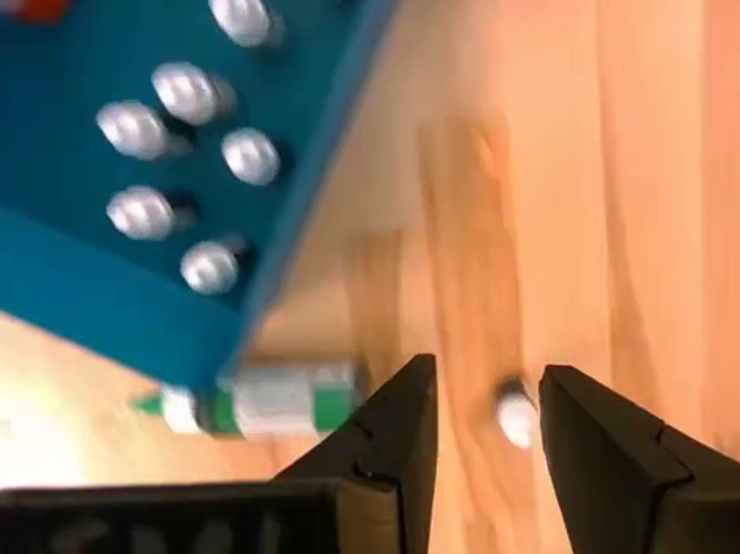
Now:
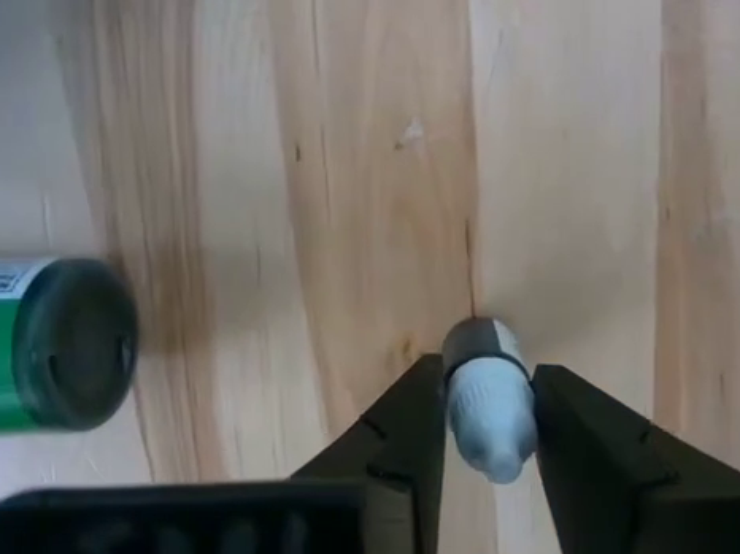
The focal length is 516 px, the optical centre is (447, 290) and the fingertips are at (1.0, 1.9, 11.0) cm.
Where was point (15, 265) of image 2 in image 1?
[338, 369]
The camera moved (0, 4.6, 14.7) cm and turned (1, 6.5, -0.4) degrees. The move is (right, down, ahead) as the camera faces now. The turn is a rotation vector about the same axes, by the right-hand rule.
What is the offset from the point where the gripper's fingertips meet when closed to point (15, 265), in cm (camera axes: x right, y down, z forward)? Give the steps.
In image 1: (338, 369)
Lens distortion: small
With the camera's turn undone = (338, 369) rotated by (-1, -6.5, 0.4) degrees = (274, 380)
Shift in x = 274 − 15 = 259 px
Pixels from centre = 274 − 447 = -173 px
Depth = (focal length × move right − pixels from centre × move ahead) ÷ shift = (516 × 0 − (-173) × 14.7) ÷ 259 = (0 − (-2543.1)) ÷ 259 = 2543.1 ÷ 259 = 9.8 cm
Right of the camera = (x − centre x) × depth ÷ focal length = (15 − 447) × 9.8 ÷ 516 = -8.2 cm
Down from the camera = (y − centre y) × depth ÷ focal length = (265 − 290) × 9.8 ÷ 516 = -0.5 cm
Offset = (right, down, depth) − fingertips = (-8.2, -0.5, 9.8) − (1.0, 1.9, 11.0) = (-9.2, -2.4, -1.2) cm
Would the fingertips close on that exact spot? no
